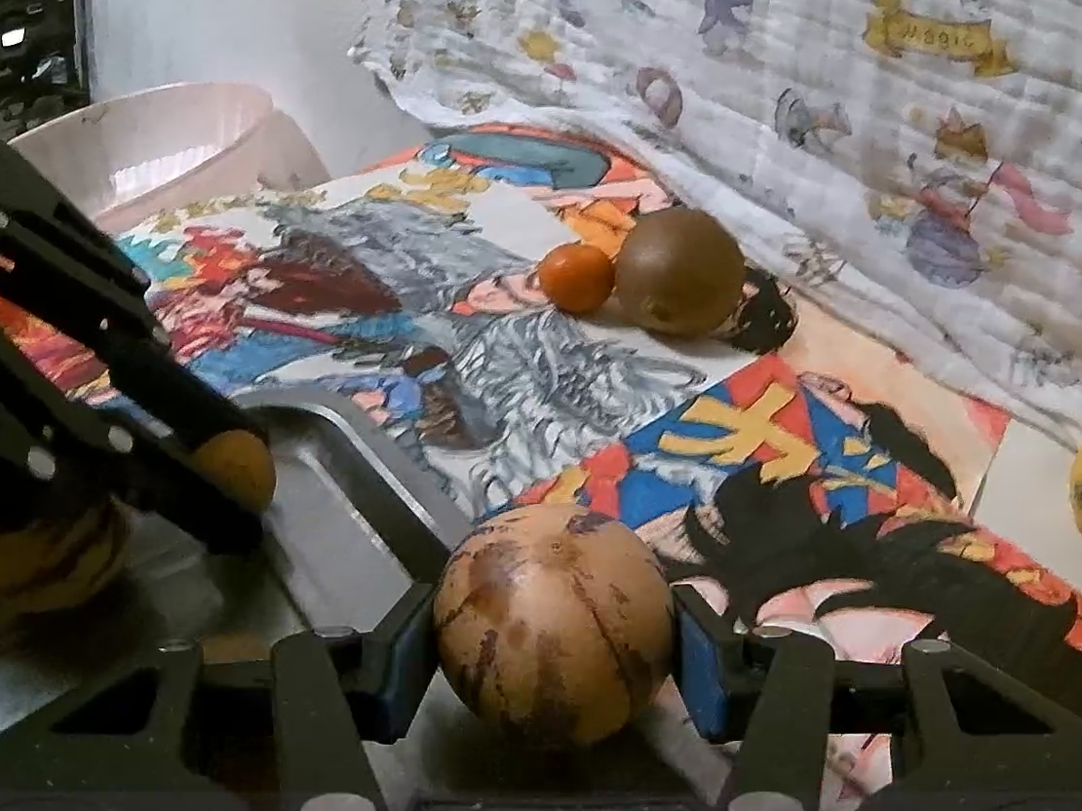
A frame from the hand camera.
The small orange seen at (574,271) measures 0.033 meters across.
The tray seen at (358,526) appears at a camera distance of 0.212 meters.
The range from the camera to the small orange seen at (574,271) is 0.312 meters.
